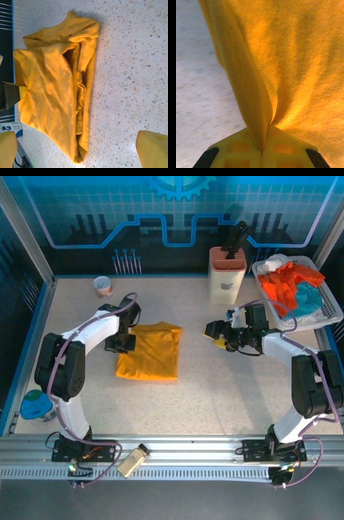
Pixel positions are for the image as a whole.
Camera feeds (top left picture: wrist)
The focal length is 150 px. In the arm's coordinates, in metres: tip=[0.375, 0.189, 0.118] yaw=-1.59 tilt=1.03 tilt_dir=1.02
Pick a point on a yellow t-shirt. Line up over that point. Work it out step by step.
Yellow t-shirt: at (54, 92)
Going straight down, the gripper lands at: (161, 114)
Gap right in the picture ≈ -0.195 m
Gap up in the picture ≈ 0.013 m
Picture right, in the arm's axes = (cos(yaw), sin(yaw)) = (cos(-1.59), sin(-1.59)) = (-0.019, -1.000)
Picture up, in the arm's axes = (-sin(yaw), cos(yaw)) = (1.000, -0.019)
Move = gap right × picture right + gap up × picture up = -0.195 × (-0.019, -1.000) + 0.013 × (1.000, -0.019) = (0.017, 0.195) m
New position = tip + move = (0.375, 0.189) + (0.017, 0.195) = (0.392, 0.384) m
Distance to move = √(0.017² + 0.195²) = 0.196 m
Lined up to begin with (within 0.02 m)? 0.196 ≥ 0.02, so no
